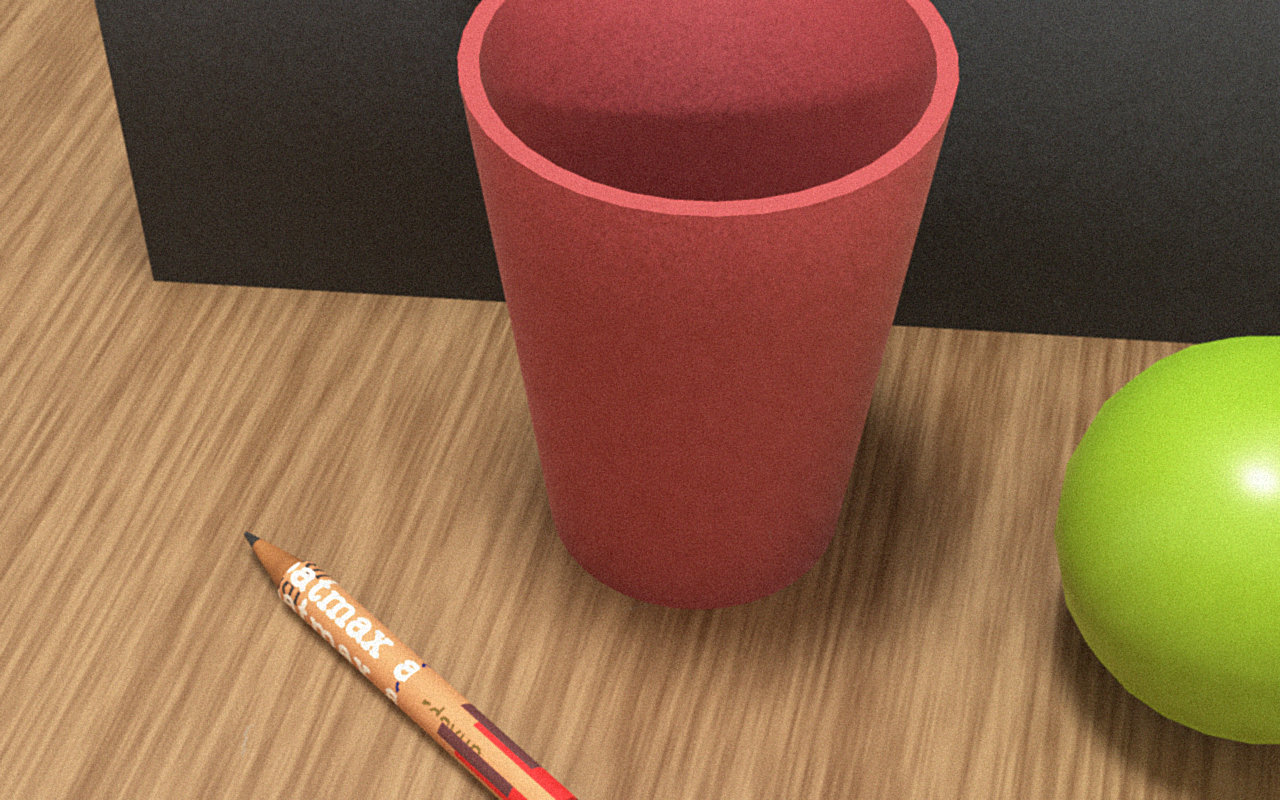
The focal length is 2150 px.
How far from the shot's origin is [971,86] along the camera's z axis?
361 millimetres

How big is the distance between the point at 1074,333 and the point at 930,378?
0.098 ft

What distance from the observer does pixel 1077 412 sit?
385 millimetres

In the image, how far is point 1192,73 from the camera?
0.356 metres

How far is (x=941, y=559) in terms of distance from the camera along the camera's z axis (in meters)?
0.360

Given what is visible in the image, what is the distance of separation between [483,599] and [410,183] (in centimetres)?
8.1

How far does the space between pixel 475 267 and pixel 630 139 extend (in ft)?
0.204

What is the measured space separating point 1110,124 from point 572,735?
137mm

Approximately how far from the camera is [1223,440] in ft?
0.994

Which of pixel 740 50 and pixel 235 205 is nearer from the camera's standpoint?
pixel 740 50

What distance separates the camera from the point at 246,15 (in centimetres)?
36.4

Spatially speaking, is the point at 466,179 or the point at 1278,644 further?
the point at 466,179

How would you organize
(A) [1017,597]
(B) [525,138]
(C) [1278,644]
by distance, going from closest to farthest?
(C) [1278,644], (B) [525,138], (A) [1017,597]

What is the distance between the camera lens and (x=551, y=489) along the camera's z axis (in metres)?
0.353

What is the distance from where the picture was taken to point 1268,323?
0.392 metres

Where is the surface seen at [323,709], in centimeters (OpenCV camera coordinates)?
(-5.0, 4.9, 33.8)

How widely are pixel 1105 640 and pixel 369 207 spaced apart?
0.157 meters

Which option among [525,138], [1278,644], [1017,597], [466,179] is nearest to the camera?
[1278,644]

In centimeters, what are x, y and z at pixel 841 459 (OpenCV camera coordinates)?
(3.2, 0.9, 33.9)

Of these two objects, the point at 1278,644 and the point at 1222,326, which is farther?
the point at 1222,326

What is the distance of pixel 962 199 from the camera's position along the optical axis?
1.242 ft

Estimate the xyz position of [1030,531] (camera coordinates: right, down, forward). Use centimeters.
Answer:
(6.6, 2.2, 36.5)
